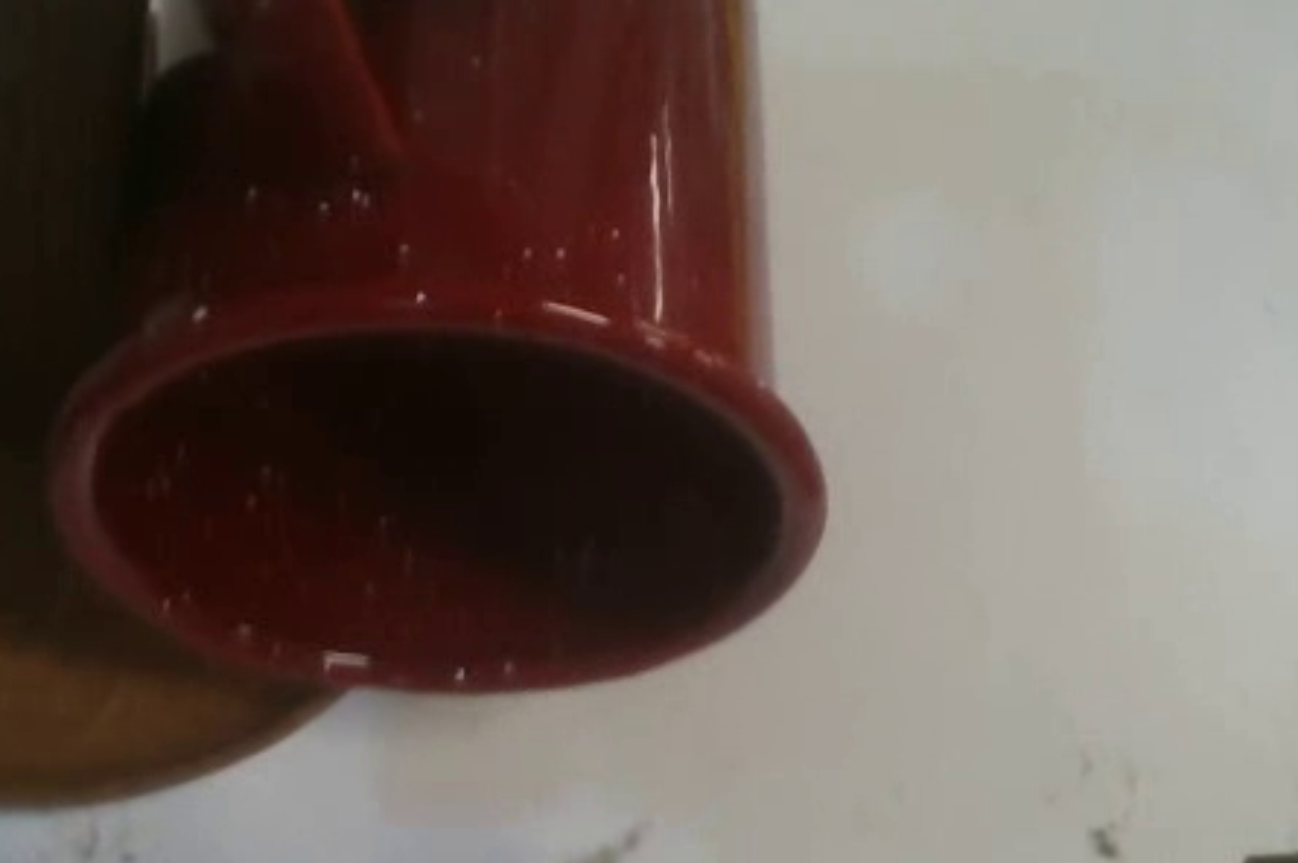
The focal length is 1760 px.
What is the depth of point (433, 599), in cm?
26.3
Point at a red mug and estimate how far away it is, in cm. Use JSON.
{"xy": [430, 424], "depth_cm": 27.9}
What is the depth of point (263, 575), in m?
0.26
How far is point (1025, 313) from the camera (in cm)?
36.0
